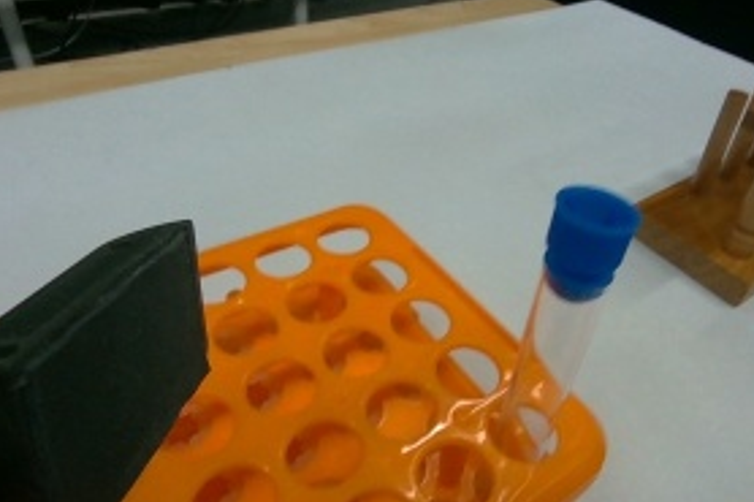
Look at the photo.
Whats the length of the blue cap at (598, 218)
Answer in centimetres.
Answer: 2.3
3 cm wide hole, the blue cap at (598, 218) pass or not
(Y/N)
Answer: Y
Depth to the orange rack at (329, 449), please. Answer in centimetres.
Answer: 14.7
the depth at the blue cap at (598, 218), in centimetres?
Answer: 11.2
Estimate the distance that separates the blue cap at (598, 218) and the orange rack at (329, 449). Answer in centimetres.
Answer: 8.8
